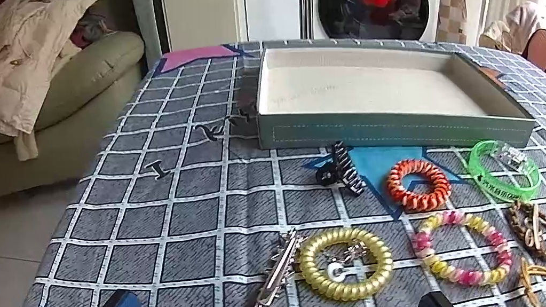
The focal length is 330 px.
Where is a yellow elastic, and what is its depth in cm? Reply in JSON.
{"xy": [316, 279], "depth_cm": 18.2}
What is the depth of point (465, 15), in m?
1.216
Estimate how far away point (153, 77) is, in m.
0.459
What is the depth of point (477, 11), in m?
1.243
